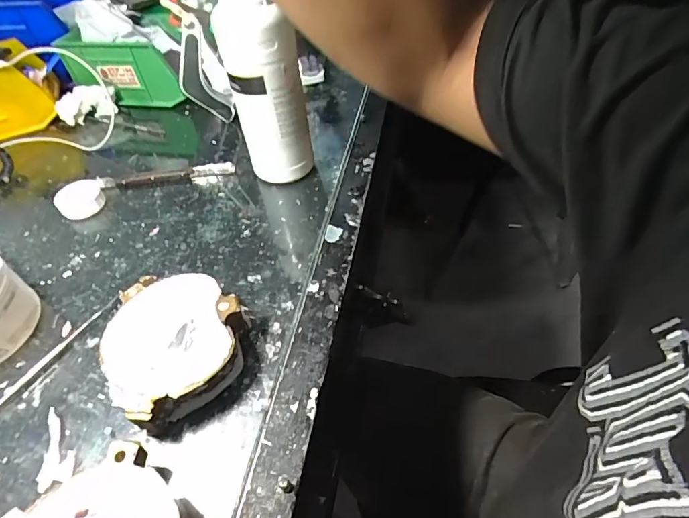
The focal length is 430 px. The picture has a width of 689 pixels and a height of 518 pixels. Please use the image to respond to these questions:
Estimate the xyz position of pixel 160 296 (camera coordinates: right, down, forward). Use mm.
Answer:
(-145, 29, 339)

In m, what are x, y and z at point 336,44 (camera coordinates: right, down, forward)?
(-0.005, -0.126, 0.253)

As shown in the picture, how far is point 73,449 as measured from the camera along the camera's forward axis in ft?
0.951

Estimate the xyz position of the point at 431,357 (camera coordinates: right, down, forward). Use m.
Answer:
(0.221, 0.252, 1.097)

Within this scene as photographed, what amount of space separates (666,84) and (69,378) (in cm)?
41.9

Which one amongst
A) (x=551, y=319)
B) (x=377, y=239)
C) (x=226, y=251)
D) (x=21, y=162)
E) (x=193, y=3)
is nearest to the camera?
(x=226, y=251)

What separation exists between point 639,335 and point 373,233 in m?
1.091

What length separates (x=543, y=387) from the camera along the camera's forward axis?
639 mm

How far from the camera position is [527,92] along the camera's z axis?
23.5 cm

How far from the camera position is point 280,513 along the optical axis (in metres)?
0.256

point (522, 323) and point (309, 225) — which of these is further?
point (522, 323)

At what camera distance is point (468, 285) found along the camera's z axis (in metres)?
1.409

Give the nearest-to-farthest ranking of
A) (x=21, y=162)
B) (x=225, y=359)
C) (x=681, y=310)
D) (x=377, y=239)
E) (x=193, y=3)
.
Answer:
(x=681, y=310) → (x=225, y=359) → (x=193, y=3) → (x=21, y=162) → (x=377, y=239)

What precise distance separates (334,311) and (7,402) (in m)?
0.251

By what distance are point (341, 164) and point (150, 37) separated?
35.1 cm

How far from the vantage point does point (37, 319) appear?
36.3cm

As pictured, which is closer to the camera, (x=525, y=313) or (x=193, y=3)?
(x=193, y=3)

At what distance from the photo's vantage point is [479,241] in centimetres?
135.1

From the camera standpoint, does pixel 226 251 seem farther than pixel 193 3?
No

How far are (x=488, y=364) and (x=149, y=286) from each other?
3.117 feet

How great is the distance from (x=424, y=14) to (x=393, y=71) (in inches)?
1.60

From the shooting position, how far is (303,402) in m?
0.301

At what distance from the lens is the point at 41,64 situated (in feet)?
1.994
